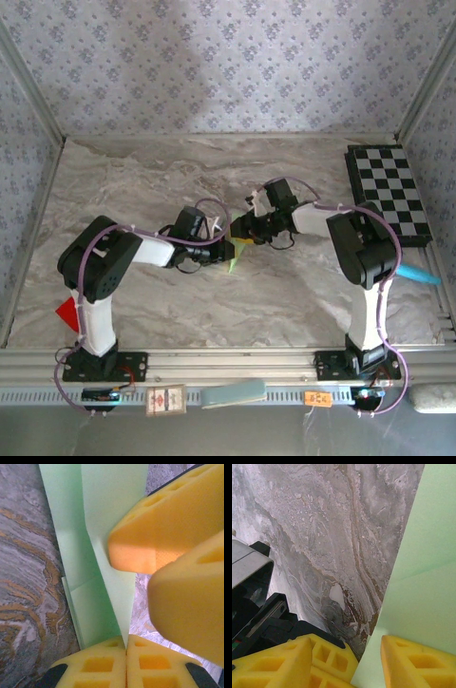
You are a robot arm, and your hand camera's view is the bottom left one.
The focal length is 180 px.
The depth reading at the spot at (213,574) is 2.9 centimeters.
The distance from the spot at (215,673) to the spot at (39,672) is 34.1 centimeters.
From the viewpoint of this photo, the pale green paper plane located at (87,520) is 7.2 centimeters away.
